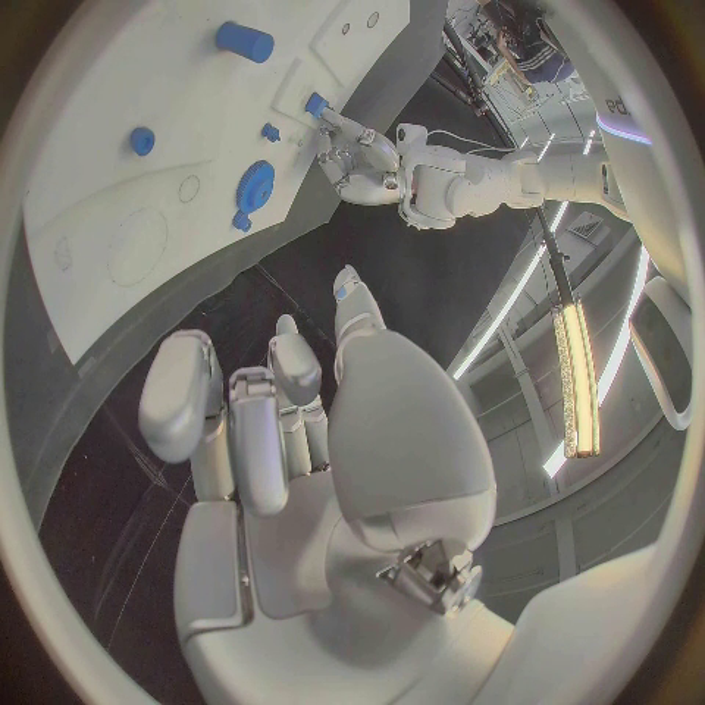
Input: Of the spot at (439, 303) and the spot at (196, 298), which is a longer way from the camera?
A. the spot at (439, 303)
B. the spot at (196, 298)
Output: A
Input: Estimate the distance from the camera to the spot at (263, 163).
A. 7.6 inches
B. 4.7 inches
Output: A
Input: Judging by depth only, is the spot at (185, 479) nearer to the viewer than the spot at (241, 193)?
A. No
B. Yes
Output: A
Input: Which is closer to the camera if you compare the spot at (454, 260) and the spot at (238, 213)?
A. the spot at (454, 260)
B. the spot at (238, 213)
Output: B
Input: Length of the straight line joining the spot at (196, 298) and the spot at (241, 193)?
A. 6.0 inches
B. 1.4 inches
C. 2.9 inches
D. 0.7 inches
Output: A
